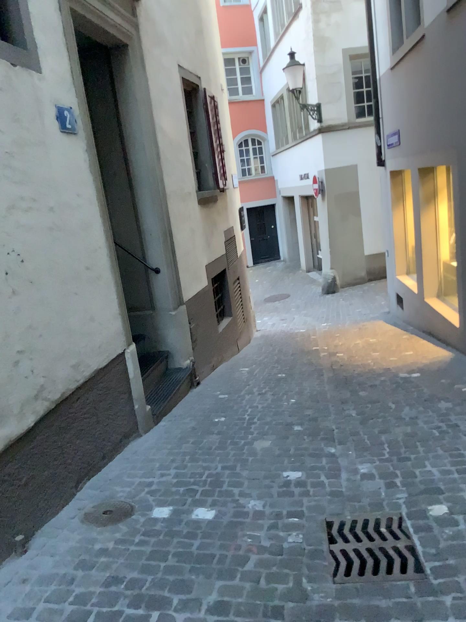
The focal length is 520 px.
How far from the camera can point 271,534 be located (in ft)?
7.88

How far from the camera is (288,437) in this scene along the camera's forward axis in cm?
364

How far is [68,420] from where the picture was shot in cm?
291

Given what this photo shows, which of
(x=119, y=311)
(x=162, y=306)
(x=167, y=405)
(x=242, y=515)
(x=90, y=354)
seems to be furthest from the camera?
(x=162, y=306)

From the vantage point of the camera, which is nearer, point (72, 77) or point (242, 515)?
point (242, 515)

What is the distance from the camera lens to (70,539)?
2445 millimetres

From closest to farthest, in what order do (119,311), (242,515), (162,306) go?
(242,515), (119,311), (162,306)

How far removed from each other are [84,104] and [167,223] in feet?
5.32

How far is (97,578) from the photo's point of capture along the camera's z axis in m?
2.14

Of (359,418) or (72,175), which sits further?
(359,418)

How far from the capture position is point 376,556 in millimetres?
2166

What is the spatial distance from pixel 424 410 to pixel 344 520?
1658mm

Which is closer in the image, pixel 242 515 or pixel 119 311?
pixel 242 515

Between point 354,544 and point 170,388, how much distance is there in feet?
8.81

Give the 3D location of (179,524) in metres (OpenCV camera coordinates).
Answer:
(-0.26, 1.08, 2.53)

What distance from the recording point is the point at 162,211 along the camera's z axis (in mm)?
4902

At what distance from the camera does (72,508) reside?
109 inches

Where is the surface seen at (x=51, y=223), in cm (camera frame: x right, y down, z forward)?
(-102, -45, 291)

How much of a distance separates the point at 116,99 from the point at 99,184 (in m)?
1.31

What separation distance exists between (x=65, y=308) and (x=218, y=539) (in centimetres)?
152

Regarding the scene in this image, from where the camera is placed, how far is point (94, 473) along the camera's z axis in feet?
10.3

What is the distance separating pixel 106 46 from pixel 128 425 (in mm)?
3084

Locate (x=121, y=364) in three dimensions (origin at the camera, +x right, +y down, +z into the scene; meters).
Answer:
(-0.79, 0.43, 3.68)
